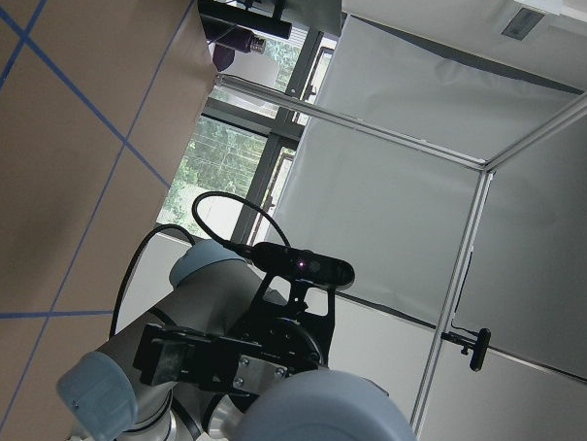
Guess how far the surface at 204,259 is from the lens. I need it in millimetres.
Approximately 490 millimetres
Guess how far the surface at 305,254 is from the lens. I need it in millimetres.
Approximately 384 millimetres
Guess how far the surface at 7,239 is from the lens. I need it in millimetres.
Approximately 712 millimetres
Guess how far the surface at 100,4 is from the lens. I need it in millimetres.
Approximately 742 millimetres
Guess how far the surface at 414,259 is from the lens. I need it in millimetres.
Approximately 2650 millimetres
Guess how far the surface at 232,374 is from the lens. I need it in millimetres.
Approximately 317 millimetres
